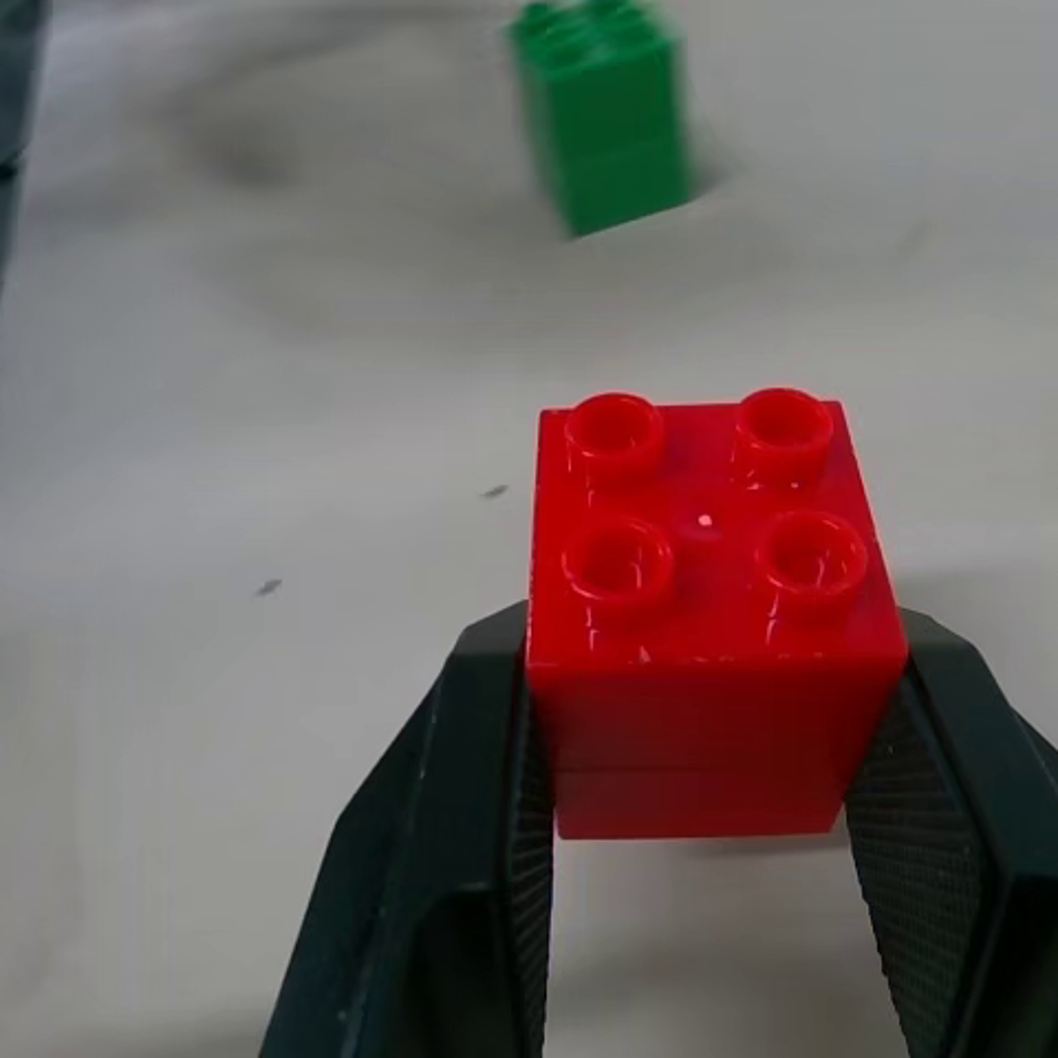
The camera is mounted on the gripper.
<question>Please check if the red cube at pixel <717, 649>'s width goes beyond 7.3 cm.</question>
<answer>no</answer>
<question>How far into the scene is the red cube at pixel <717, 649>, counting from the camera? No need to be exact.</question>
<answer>around 7 cm</answer>
